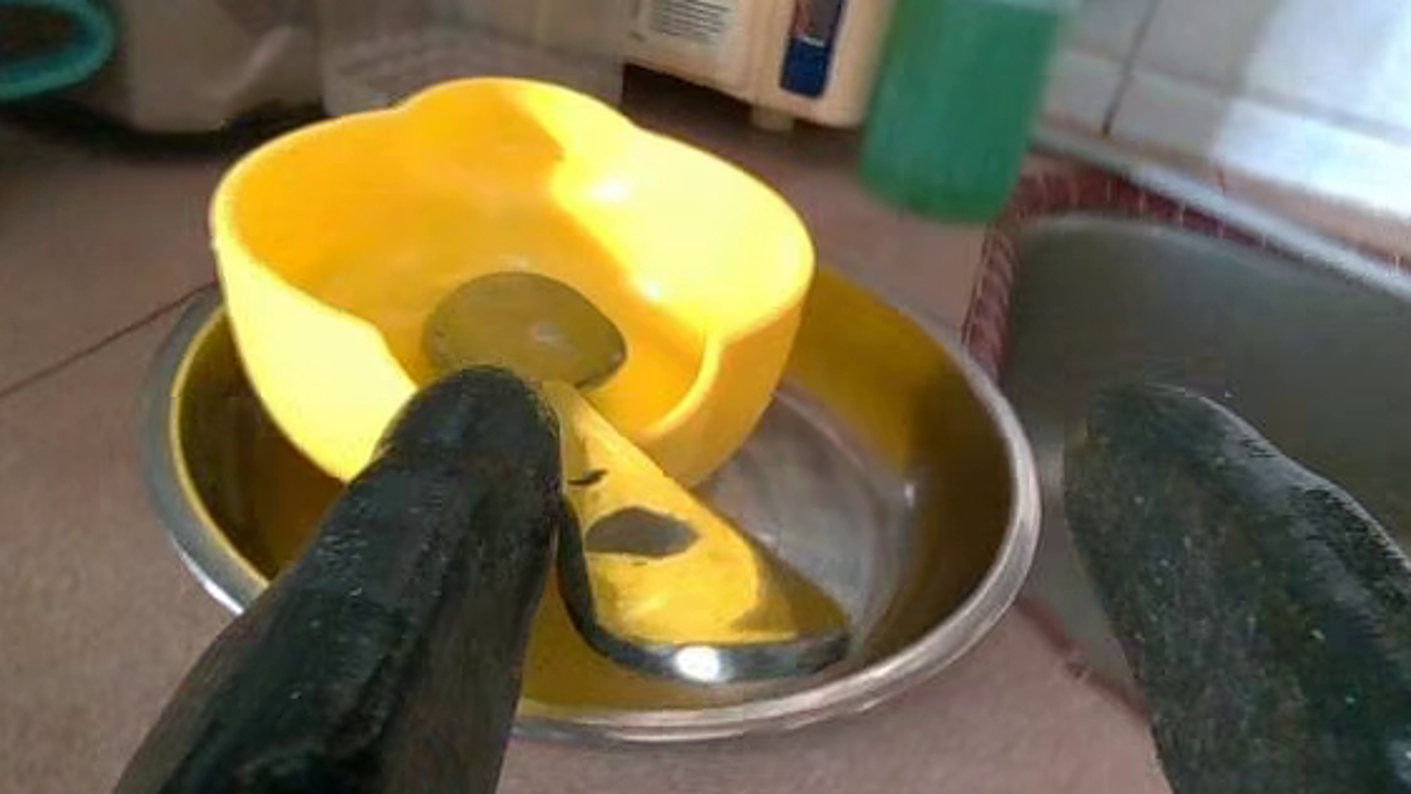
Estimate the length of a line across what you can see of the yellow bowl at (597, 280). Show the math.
Actual span ~ 9.9 cm
Edges: (219, 278), (806, 282)
Span in the image = sqrt((806 - 219)**2 + (282 - 278)**2) = 587 px
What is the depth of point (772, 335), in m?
0.181
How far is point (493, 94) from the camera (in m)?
0.234
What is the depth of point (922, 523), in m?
0.210
